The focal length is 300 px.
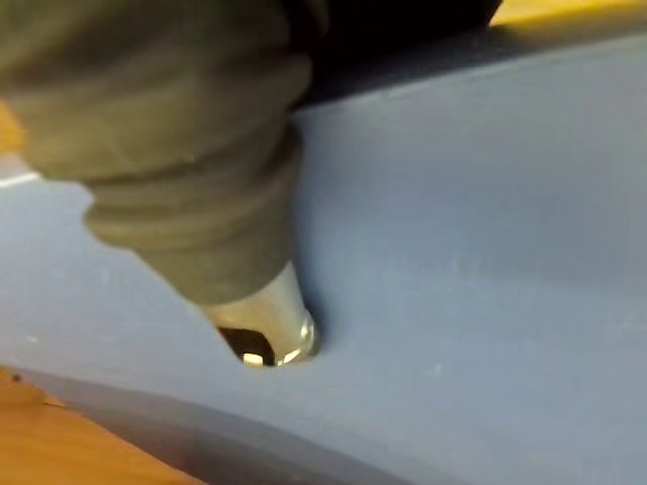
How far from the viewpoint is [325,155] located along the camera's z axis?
0.254 ft

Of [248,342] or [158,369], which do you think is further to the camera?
[158,369]

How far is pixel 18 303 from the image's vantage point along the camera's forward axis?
0.183m

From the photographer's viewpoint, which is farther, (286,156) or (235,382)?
(235,382)

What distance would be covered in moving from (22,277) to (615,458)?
11.11 inches

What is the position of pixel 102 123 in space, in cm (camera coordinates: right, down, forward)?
(-3.3, -2.0, 4.8)

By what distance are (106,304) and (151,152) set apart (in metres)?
0.135

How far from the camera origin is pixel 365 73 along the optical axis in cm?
7.9

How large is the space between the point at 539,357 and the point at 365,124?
0.090 metres

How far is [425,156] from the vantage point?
7.1cm

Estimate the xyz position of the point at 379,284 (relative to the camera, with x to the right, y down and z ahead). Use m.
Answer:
(0.021, 0.010, 0.098)

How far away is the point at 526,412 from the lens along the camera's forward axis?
0.113m

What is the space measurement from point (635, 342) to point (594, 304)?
0.76 inches

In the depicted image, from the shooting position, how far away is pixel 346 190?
3.21 inches

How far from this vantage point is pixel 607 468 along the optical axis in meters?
0.121

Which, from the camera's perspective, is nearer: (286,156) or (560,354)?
(286,156)

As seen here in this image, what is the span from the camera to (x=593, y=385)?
0.098 metres

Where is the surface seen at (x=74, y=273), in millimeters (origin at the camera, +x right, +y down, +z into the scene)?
(-112, 9, 145)

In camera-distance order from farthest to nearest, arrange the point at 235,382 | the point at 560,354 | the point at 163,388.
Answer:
the point at 163,388, the point at 235,382, the point at 560,354

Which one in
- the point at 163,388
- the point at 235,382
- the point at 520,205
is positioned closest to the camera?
the point at 520,205

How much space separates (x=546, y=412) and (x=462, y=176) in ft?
0.324

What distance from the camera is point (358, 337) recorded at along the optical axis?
4.58 inches

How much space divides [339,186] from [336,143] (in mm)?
11
